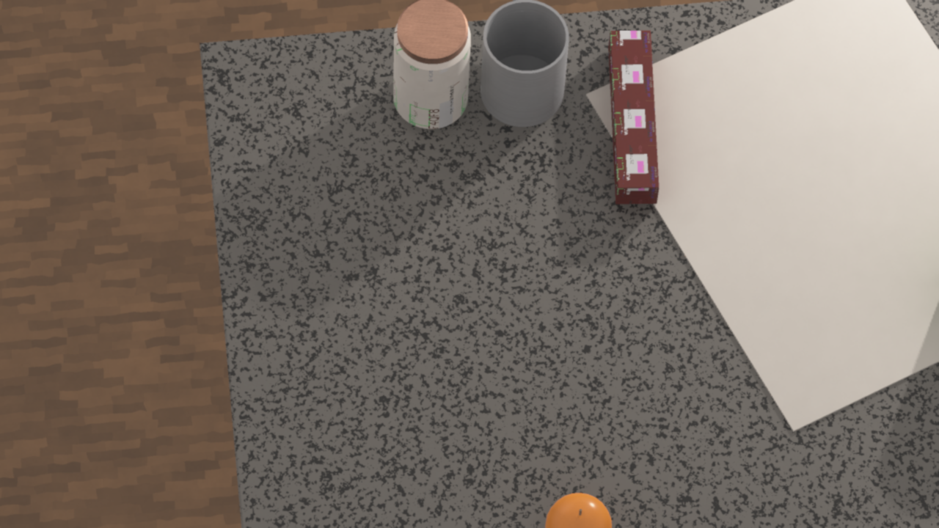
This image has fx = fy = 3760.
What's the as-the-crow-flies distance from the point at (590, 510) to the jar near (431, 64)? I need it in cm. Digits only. 48
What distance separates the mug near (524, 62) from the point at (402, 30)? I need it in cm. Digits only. 20
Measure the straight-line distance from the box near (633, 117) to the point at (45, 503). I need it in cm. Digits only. 109
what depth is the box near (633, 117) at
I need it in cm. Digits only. 385
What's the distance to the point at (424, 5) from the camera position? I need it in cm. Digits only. 378
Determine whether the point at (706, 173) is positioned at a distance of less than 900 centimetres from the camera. yes
